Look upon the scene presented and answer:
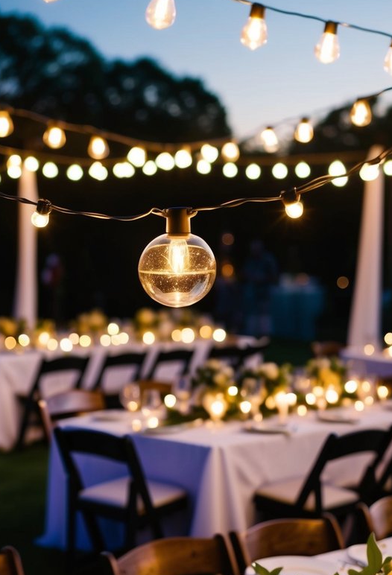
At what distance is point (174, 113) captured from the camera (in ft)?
70.8

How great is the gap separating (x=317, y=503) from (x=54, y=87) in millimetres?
18021

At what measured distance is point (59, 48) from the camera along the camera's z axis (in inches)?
844

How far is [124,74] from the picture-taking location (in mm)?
21801

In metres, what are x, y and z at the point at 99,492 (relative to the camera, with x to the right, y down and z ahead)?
(-0.47, 1.00, 4.50)

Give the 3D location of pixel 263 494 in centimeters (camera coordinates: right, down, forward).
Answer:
(32, 100, 449)

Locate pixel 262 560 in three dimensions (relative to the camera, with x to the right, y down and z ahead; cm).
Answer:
(18, 76, 260)

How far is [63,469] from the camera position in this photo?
4781mm

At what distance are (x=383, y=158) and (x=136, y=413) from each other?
3.16 meters

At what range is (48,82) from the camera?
69.1 feet

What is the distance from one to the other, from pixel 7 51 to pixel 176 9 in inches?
751

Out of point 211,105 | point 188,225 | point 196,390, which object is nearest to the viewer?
point 188,225

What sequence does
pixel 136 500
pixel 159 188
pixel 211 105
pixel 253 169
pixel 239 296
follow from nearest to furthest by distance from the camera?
pixel 136 500, pixel 253 169, pixel 239 296, pixel 159 188, pixel 211 105

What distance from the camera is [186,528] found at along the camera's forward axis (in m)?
4.58

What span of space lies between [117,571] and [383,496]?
2.71 meters

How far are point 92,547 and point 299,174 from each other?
429 centimetres

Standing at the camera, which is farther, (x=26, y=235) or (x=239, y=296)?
(x=239, y=296)

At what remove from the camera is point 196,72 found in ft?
72.3

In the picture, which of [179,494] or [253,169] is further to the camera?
[253,169]

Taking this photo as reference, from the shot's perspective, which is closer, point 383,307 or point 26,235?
point 26,235

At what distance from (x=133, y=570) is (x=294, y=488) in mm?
2090

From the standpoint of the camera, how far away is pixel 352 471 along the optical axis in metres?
5.16

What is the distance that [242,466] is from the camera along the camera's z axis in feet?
14.6
